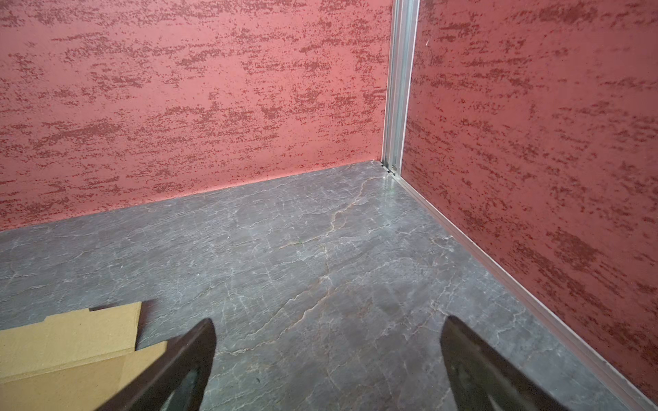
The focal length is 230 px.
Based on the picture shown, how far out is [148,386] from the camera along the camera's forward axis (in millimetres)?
63

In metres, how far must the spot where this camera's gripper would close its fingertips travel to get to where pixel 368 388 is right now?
0.127

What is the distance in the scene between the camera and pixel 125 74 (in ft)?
1.126

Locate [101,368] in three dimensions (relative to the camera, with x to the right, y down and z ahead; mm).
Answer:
(-196, 139, 203)

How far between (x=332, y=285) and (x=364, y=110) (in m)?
0.346

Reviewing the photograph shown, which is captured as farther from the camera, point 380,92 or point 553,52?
point 380,92

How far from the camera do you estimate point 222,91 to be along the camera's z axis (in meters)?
0.388

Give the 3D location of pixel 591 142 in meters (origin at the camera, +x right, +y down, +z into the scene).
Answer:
(0.239, -0.048, 0.207)

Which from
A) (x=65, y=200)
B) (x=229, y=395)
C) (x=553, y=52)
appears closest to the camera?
(x=229, y=395)

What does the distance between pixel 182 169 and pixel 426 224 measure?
1.415 ft

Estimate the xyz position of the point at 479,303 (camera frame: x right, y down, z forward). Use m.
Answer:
(0.152, 0.096, 0.227)

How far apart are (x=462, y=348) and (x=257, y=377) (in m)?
0.175

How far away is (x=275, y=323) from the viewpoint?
0.226 metres

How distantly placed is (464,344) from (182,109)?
0.459 meters

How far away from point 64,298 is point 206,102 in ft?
0.999

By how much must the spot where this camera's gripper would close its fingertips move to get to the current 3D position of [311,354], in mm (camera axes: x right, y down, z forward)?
(-11, 76, 107)

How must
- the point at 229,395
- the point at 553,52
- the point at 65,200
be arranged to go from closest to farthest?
the point at 229,395 < the point at 553,52 < the point at 65,200

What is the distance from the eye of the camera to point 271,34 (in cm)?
36.8

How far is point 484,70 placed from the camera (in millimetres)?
291

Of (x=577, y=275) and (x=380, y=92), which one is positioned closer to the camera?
(x=577, y=275)

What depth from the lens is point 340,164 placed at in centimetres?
51.6

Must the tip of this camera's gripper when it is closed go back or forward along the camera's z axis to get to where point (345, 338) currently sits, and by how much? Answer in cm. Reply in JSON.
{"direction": "forward", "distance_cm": 11.5}

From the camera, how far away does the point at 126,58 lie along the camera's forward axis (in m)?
0.335

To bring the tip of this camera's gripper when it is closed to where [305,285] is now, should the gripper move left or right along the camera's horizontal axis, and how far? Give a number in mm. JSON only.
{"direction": "left", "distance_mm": 21}

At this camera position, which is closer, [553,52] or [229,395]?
[229,395]

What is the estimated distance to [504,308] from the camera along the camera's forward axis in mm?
221

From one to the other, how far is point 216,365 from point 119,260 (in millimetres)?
217
